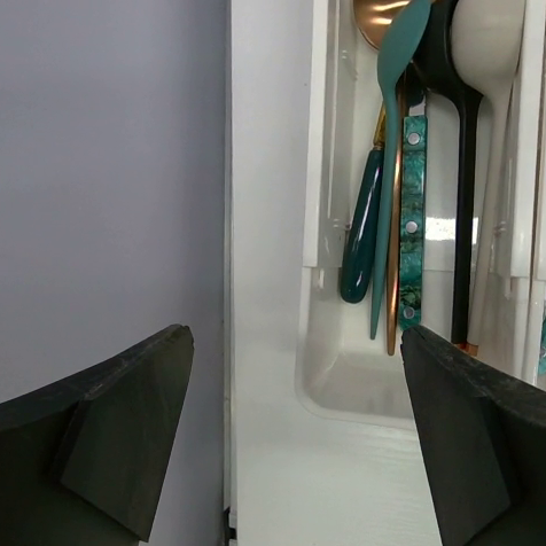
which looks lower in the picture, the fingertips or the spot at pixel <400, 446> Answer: the spot at pixel <400, 446>
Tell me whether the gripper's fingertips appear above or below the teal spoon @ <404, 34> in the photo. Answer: below
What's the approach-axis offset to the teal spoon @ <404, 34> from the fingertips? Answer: roughly 14.0 centimetres
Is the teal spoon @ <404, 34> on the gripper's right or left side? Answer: right
